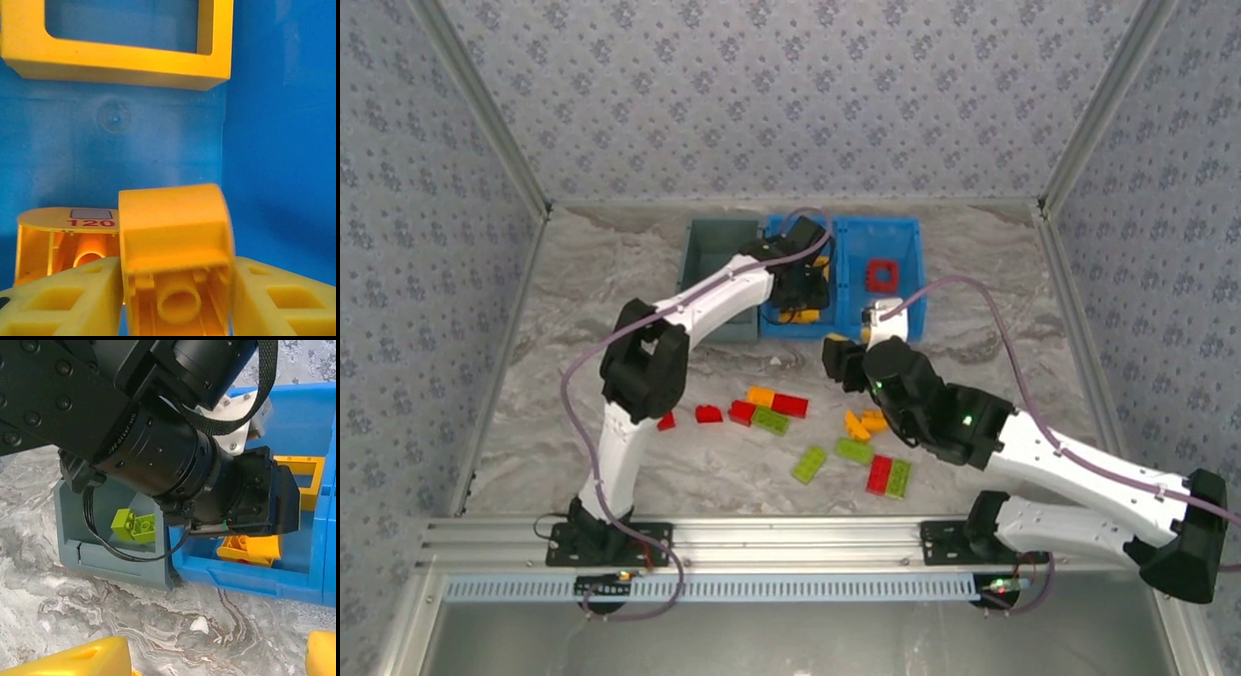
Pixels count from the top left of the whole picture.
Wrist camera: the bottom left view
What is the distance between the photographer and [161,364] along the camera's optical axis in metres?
0.169

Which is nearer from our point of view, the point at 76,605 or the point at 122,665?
the point at 122,665

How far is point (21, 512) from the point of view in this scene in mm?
625

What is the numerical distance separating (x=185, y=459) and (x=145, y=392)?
0.047 metres

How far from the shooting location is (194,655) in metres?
0.344

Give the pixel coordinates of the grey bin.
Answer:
(112, 559)

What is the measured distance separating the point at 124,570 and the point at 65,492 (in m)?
0.119

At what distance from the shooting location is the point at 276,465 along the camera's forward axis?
0.255 meters

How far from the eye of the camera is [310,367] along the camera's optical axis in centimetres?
54.6

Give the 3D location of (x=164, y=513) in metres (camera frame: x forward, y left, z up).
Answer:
(0.248, 0.002, -0.004)

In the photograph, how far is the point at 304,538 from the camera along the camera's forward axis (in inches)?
15.00

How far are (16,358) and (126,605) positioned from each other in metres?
0.332

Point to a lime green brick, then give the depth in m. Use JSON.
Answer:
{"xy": [139, 524], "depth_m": 0.468}

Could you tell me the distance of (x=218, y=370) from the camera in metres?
0.180

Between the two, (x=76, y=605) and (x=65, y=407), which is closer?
(x=65, y=407)

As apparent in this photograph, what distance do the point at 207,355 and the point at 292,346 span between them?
0.440m

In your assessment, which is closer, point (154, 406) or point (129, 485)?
point (154, 406)

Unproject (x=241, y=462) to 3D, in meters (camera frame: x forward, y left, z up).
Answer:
(0.256, -0.056, 0.035)

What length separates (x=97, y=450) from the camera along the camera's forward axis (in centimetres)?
16.5
